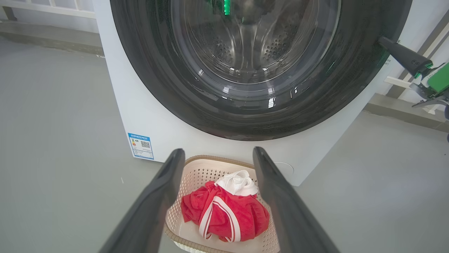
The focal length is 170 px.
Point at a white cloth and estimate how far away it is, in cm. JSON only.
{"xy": [236, 182], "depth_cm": 39.8}
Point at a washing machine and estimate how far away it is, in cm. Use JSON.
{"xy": [242, 74], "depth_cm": 40.2}
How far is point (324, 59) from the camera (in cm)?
31.9
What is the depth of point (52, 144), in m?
0.599
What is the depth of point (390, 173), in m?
0.800
